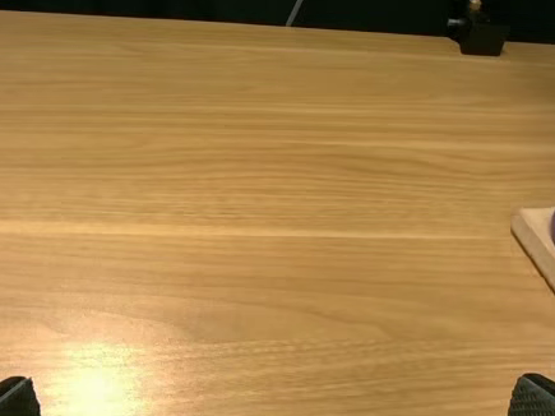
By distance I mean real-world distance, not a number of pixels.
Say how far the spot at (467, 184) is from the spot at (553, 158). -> About 0.096 m apart.
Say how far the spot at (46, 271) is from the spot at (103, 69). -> About 0.255 m apart.
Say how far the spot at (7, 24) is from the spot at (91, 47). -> About 0.107 m apart.
